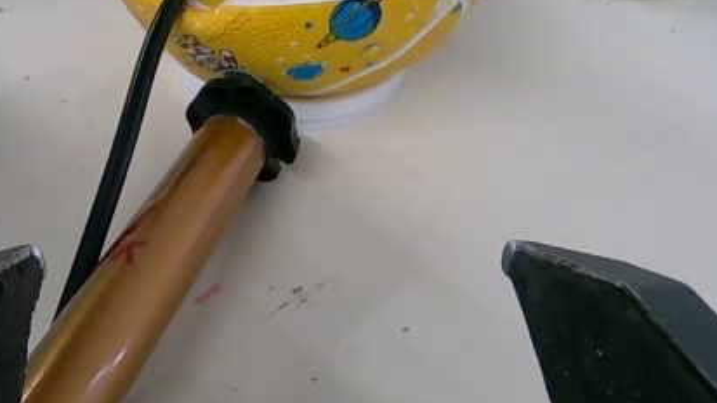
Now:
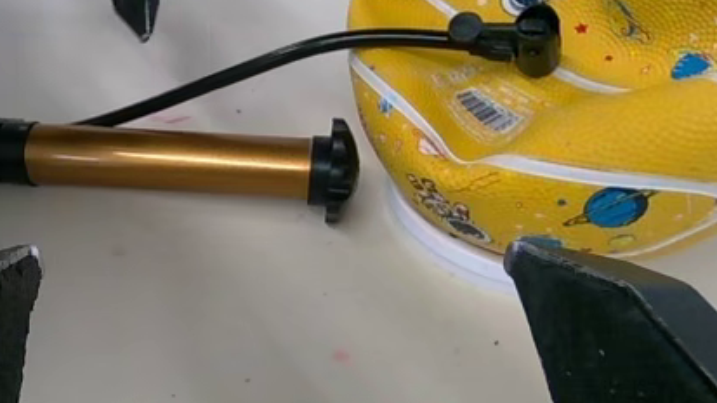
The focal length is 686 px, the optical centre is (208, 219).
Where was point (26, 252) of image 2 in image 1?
on the gripper
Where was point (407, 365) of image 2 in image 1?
hidden
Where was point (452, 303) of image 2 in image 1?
hidden
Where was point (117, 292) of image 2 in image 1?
out of view
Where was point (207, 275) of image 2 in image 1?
out of view
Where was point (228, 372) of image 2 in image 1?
out of view
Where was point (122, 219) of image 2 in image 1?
out of view
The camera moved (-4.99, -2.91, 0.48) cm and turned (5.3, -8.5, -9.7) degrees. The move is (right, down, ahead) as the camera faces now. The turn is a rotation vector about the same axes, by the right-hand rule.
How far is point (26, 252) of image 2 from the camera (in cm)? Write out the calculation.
In image 1: it moves with the camera, so can't triangulate
Depth by eye ~ 9.8 cm
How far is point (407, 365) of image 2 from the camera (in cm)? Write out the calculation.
In image 1: hidden, so can't triangulate
Depth by eye ~ 25.2 cm
